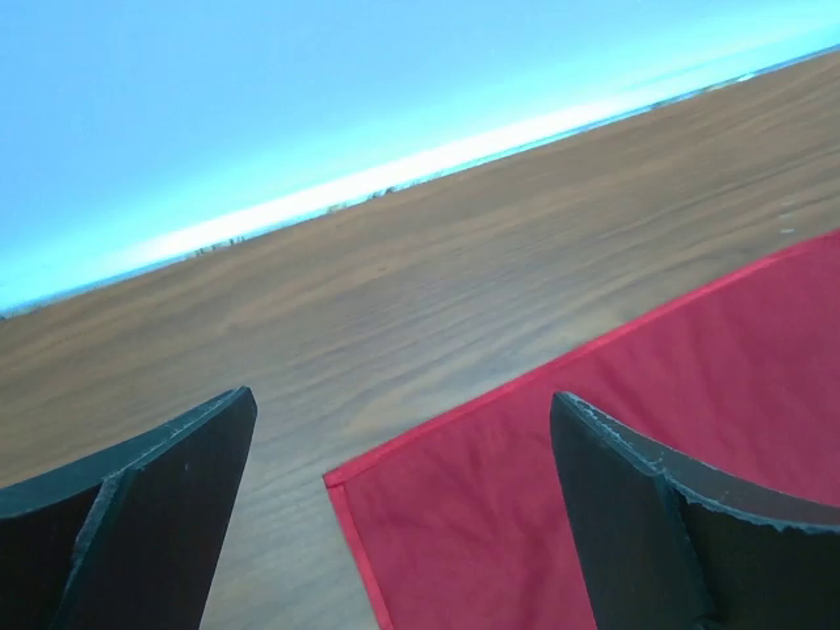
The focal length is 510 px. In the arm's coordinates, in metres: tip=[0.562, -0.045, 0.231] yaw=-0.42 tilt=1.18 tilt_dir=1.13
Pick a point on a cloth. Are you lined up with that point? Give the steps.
Cloth: at (450, 511)
Going straight down, the gripper lands at: (402, 457)
Gap right in the picture ≈ 0.033 m
Gap up in the picture ≈ -0.034 m
Picture right, in the arm's axes = (cos(yaw), sin(yaw)) = (cos(-0.42), sin(-0.42)) = (0.913, -0.408)
Picture up, in the arm's axes = (-sin(yaw), cos(yaw)) = (0.408, 0.913)
Move = gap right × picture right + gap up × picture up = 0.033 × (0.913, -0.408) + (-0.034) × (0.408, 0.913) = (0.016, -0.045) m
Target = tip + move = (0.562, -0.045) + (0.016, -0.045) = (0.578, -0.090) m
Length of the move = √(0.016² + (-0.045)²) = 0.048 m
Lined up (within 0.02 m)? 0.048 ≥ 0.02, so no
